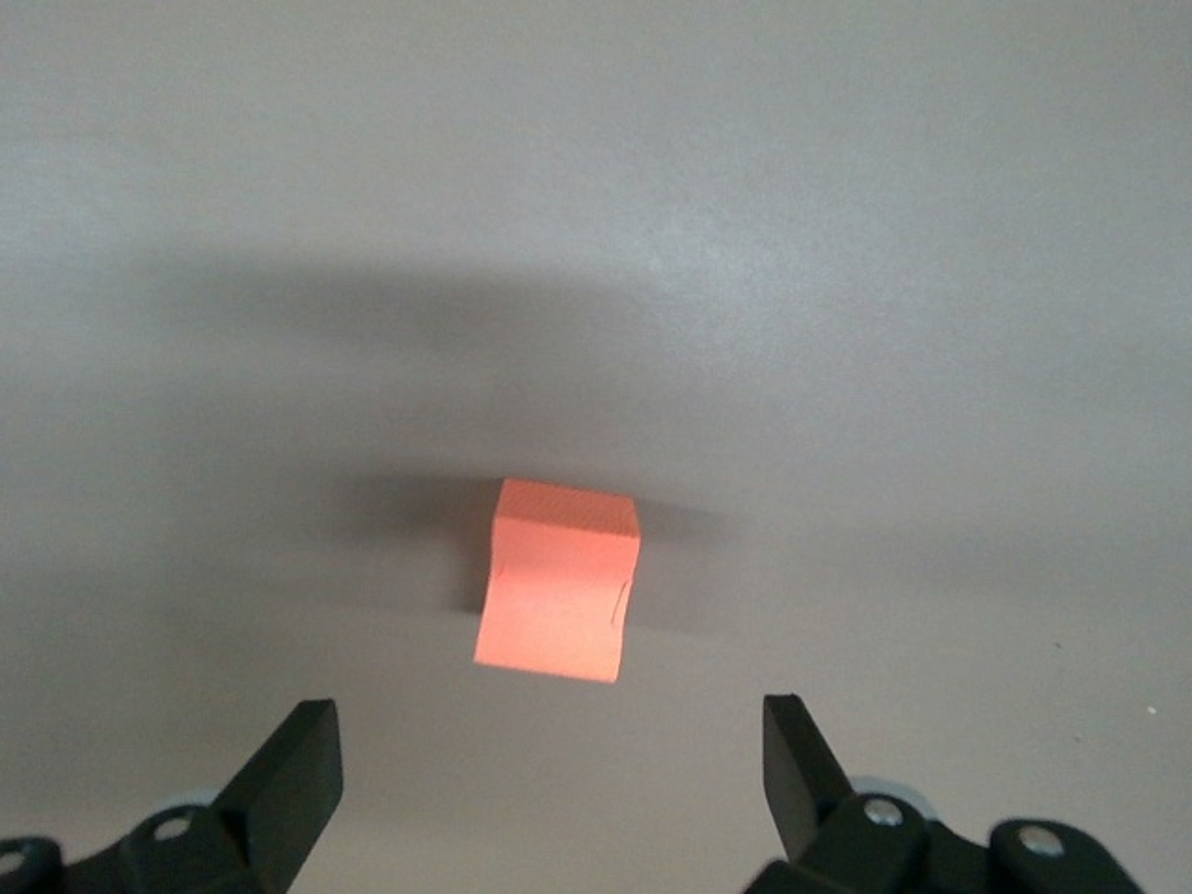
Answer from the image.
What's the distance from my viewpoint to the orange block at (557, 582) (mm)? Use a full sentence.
The orange block at (557, 582) is at a depth of 286 millimeters.
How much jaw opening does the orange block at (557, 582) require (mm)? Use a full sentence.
The orange block at (557, 582) measures 56 millimeters across.
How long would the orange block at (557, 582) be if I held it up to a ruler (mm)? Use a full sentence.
In real life, the orange block at (557, 582) is about 80 millimeters long.
